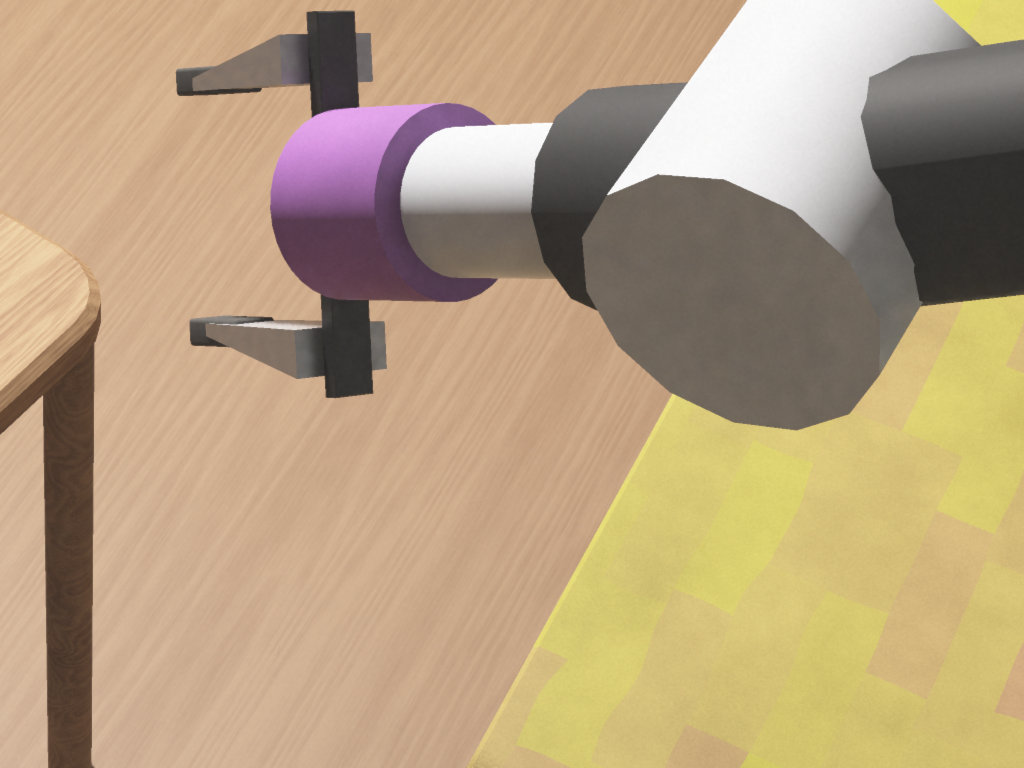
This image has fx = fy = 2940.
What's the depth of point (392, 341) in this frame, in meters?

2.17 metres.

Point (237, 491) is how far from point (759, 519), in meters?

1.05 metres.

So how far away from us is point (388, 218) in this picture, in meters?

0.86 metres.

I wonder if point (759, 519) is further away from the camera than point (396, 360). Yes or no?

No.

